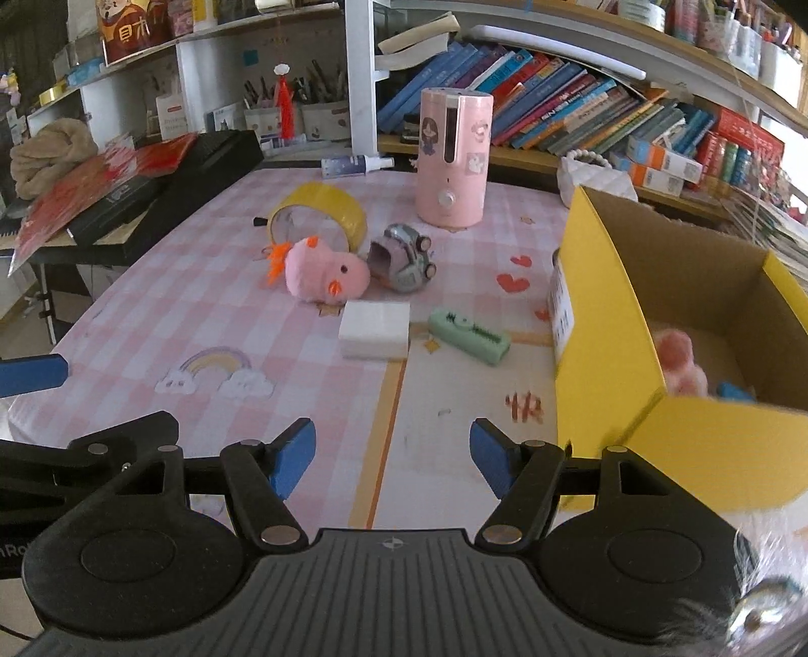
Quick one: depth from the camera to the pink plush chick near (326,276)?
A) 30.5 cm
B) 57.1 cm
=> A) 30.5 cm
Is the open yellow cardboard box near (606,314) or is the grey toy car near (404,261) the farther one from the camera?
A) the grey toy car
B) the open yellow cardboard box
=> A) the grey toy car
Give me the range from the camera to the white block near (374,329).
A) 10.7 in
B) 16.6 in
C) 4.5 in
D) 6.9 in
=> A) 10.7 in
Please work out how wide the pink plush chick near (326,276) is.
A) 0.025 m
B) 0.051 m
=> B) 0.051 m
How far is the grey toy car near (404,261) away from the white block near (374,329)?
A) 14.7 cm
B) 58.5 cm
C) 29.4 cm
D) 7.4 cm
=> D) 7.4 cm
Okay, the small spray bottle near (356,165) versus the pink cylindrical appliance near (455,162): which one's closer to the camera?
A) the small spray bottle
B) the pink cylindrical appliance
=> B) the pink cylindrical appliance
